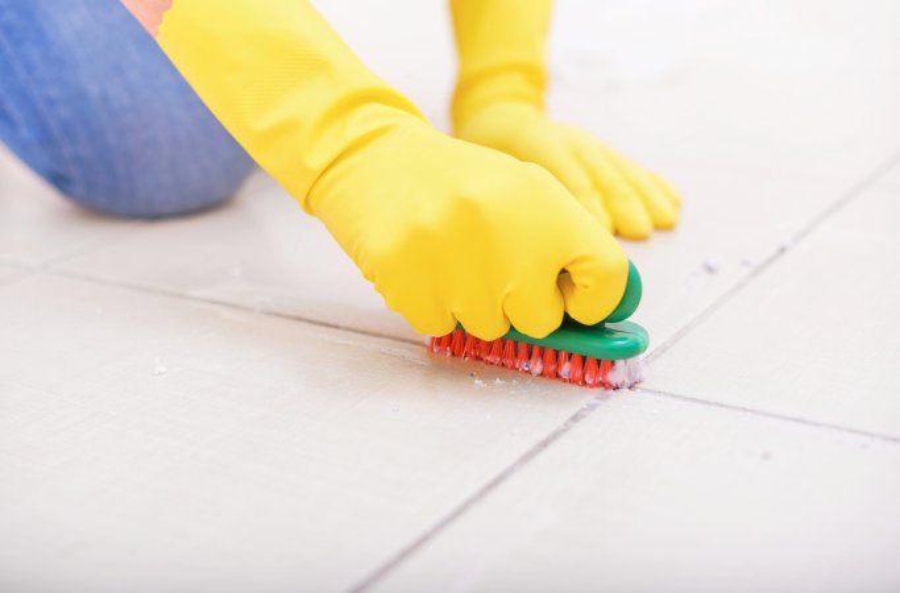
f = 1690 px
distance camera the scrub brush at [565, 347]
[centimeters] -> 98 cm.
